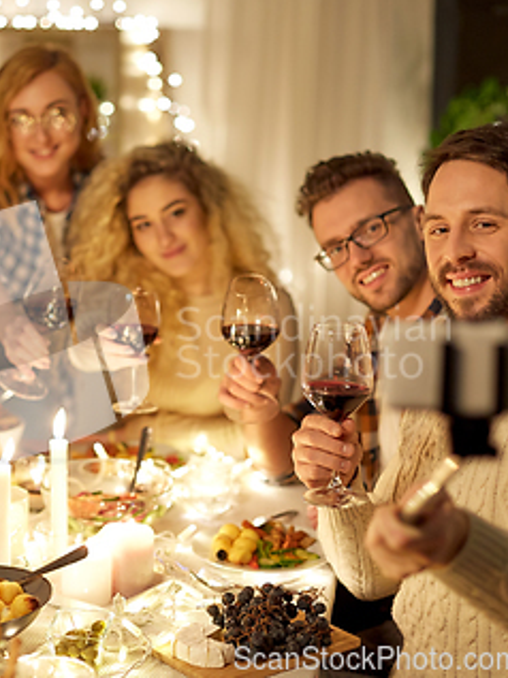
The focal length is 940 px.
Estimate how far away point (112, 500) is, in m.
1.763
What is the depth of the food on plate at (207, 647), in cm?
122.4
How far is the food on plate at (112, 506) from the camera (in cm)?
168.0
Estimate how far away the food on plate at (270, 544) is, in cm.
158.9
